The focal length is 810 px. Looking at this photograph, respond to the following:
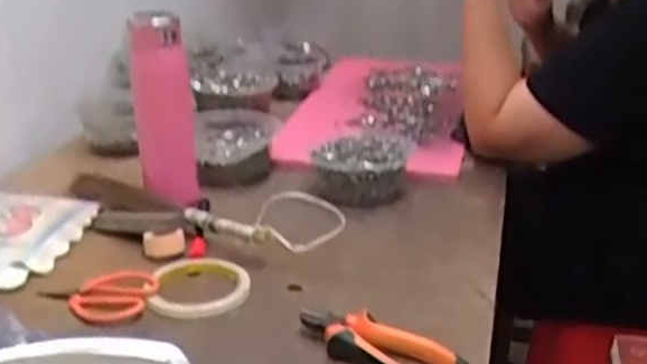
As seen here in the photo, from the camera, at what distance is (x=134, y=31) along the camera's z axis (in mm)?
893

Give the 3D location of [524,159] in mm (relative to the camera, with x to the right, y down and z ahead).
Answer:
(292, -33, 1158)

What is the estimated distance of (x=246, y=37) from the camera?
1.597m

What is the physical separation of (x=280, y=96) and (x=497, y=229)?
55.8cm

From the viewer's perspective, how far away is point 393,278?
0.778 meters

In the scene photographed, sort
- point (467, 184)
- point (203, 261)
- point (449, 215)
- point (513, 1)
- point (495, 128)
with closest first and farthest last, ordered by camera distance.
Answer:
1. point (203, 261)
2. point (449, 215)
3. point (467, 184)
4. point (495, 128)
5. point (513, 1)

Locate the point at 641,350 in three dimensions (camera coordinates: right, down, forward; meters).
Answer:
(0.300, 0.158, 0.739)

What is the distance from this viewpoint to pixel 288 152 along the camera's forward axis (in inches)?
47.32

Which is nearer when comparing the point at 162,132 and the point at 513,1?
the point at 162,132

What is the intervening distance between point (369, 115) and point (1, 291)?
0.620 m

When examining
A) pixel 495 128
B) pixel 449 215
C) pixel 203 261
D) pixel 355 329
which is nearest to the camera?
pixel 355 329

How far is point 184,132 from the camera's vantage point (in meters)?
0.932

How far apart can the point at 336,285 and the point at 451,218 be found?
0.201m

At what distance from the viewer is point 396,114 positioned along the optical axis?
4.138 feet

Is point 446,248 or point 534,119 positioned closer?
point 446,248

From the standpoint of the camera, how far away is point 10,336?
2.034 ft

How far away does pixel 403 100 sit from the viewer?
1.331 m

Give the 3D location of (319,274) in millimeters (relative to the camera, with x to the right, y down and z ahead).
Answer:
(-4, 91, 785)

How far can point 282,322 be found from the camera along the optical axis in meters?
0.716

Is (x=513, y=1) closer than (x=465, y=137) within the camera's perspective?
No

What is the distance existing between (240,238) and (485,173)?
426 millimetres

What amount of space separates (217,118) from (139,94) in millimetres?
210

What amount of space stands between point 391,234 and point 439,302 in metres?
0.154
